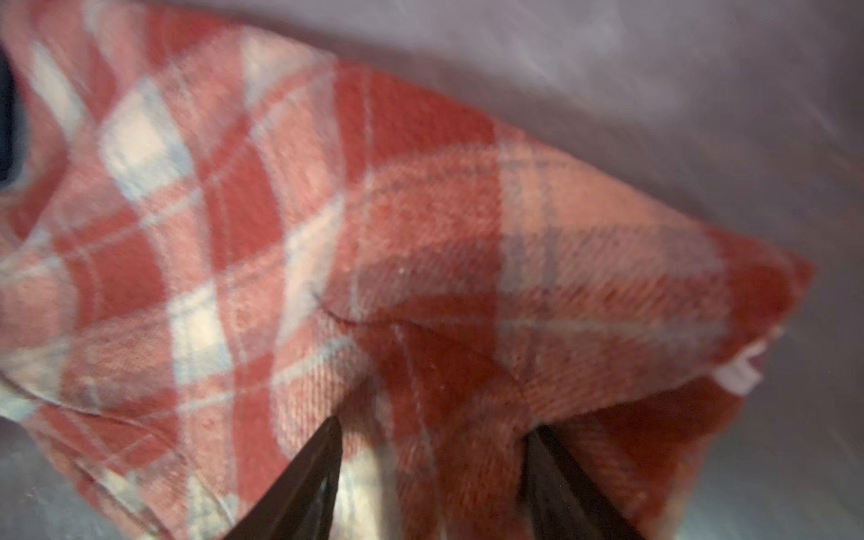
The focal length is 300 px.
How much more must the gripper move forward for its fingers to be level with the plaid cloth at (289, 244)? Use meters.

roughly 0.039 meters

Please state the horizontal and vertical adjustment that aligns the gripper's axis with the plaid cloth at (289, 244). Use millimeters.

left 48 millimeters, then up 44 millimeters

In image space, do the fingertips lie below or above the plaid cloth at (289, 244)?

below

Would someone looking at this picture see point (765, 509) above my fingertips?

no

